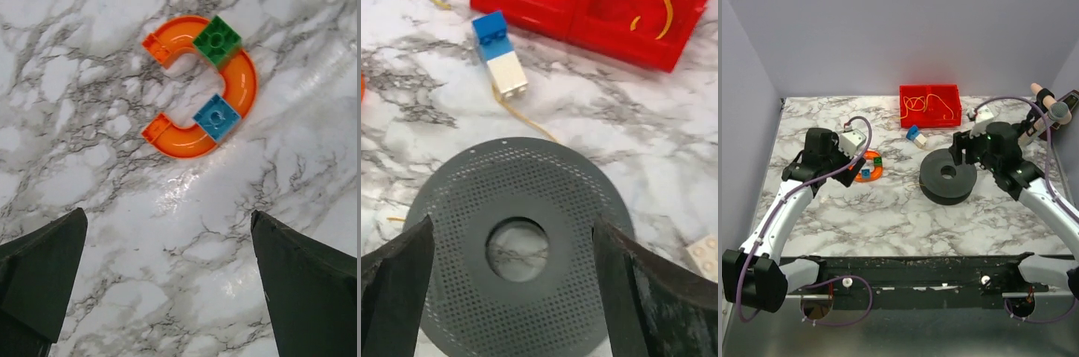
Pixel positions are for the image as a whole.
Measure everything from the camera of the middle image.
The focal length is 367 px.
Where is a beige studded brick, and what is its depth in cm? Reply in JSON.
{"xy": [717, 262], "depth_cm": 34.6}
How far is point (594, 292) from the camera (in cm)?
29.6
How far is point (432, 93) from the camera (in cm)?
42.2
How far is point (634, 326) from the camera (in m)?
0.10
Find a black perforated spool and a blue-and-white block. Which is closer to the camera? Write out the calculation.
Black perforated spool: pixel (517, 186), depth ≈ 32.2 cm
Blue-and-white block: pixel (503, 53), depth ≈ 38.8 cm
Depths: 32.2 < 38.8
Answer: black perforated spool
